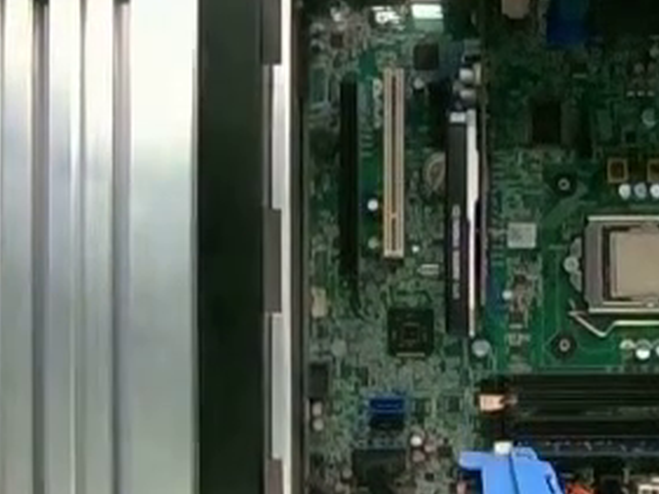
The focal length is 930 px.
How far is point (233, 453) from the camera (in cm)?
27.7
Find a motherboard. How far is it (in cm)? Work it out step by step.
Location: (568, 258)
Edges: (564, 469), (572, 48)
Size in pixels = √((572 - 564)² + (469 - 48)²) = 421 px
Physical size ≈ 19.5 cm
Distance = focal length × physical size / size in pixels = 930 × 19.5 / 421 = 43.1 cm
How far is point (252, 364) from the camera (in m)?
0.278
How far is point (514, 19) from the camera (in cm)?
43.5
